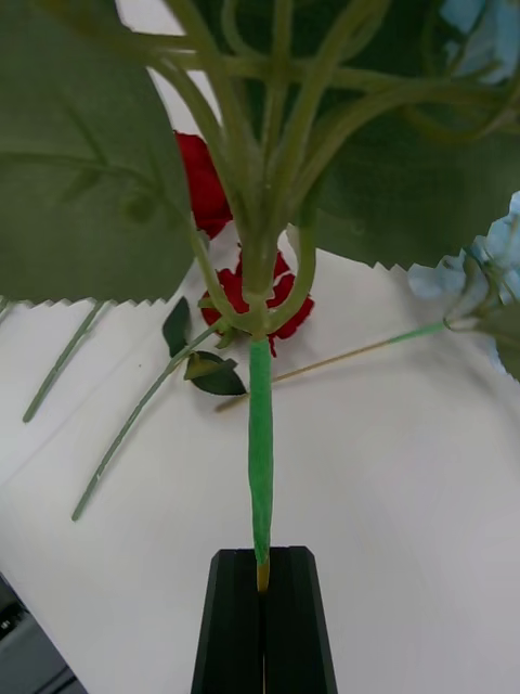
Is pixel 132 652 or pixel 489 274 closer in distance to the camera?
pixel 489 274

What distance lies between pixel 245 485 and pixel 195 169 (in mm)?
262

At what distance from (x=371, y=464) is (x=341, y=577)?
0.10 metres

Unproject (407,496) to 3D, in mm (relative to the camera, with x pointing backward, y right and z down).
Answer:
(-341, 123, 119)

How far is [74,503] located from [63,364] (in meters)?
0.13

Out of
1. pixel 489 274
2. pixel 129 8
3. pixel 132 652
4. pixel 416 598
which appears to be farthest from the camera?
pixel 129 8

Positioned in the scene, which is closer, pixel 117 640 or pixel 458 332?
pixel 458 332

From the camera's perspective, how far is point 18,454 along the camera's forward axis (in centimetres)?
41.5

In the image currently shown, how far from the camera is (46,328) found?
1.376 feet

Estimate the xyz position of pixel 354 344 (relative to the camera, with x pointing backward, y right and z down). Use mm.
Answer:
(-358, 84, -4)

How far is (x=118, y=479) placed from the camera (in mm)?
392

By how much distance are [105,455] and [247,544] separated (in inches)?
6.00

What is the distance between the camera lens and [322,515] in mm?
353

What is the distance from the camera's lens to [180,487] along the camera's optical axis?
0.38m

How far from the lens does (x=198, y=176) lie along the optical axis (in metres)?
0.33

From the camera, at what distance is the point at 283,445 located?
364 mm

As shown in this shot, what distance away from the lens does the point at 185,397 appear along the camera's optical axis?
1.262 feet

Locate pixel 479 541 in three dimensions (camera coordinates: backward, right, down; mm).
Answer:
(-327, 175, 150)

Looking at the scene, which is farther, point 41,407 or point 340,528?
point 41,407

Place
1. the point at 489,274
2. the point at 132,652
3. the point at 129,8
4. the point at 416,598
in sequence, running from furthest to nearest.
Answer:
the point at 129,8 → the point at 132,652 → the point at 416,598 → the point at 489,274

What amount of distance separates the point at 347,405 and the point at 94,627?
307 millimetres

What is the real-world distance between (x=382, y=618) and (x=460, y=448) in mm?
150

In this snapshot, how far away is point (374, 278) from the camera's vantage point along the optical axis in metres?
0.36
